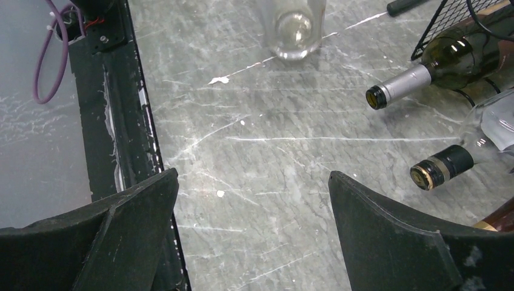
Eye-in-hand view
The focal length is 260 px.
Question: Of the left or right border of the picture, which does the wine rack at <448, 16> sit nearer to?
Answer: right

Question: Which way should the camera pan to push the wine rack at <448, 16> out of the frame as quickly as possible: right or left?
Answer: left

